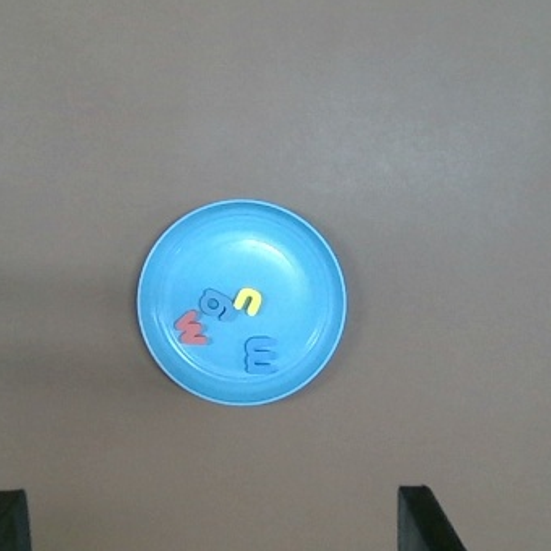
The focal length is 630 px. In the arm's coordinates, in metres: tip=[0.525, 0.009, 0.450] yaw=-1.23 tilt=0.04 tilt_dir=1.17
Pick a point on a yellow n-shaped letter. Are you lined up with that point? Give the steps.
Yellow n-shaped letter: at (247, 298)
Going straight down, the gripper lands at: (254, 288)
Offset right in the picture ≈ -0.007 m
Offset up in the picture ≈ -0.010 m
Picture right, in the arm's axes = (cos(yaw), sin(yaw)) = (cos(-1.23), sin(-1.23)) = (0.334, -0.942)
Picture up, in the arm's axes = (-sin(yaw), cos(yaw)) = (0.942, 0.334)
Move = offset right · picture right + offset up · picture up = -0.007 · (0.334, -0.942) + (-0.010) · (0.942, 0.334) = (-0.012, 0.003) m
Goal = tip + move = (0.525, 0.009) + (-0.012, 0.003) = (0.513, 0.012) m
Distance to move = √((-0.012)² + 0.003²) = 0.012 m
Lined up (within 0.02 m)? 0.012 < 0.02, so yes
